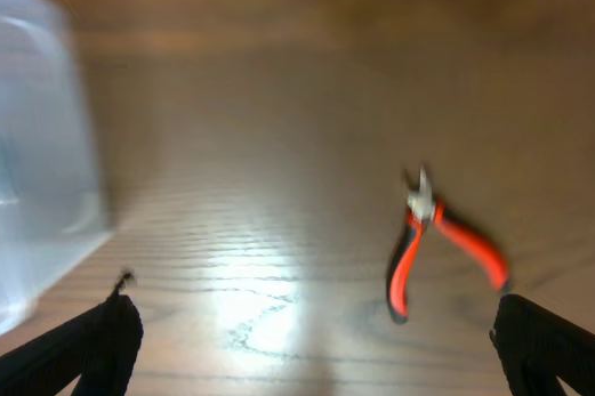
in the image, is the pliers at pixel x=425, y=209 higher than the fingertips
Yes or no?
Yes.
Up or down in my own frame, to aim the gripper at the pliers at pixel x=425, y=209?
Move down.
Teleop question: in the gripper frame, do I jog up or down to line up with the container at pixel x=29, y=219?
It's down.
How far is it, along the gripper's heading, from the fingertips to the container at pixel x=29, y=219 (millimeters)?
166 mm in the pointing direction.
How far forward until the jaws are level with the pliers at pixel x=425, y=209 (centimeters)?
That'd be 15.3 cm.
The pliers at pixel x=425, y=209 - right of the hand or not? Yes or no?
yes
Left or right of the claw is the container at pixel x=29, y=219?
Left, as far as I can tell.
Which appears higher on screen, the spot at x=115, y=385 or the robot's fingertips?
In the photo, the robot's fingertips appear higher than the spot at x=115, y=385.
